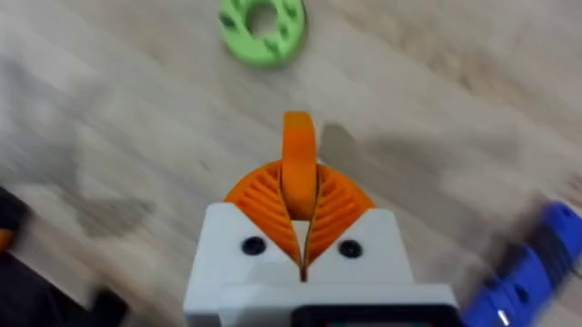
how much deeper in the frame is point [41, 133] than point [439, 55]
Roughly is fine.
0.07 meters.

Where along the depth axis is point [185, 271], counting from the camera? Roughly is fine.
0.40 meters.

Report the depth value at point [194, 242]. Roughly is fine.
0.40 meters.

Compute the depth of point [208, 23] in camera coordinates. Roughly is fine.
0.38 meters.

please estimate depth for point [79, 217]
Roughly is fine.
0.42 meters.

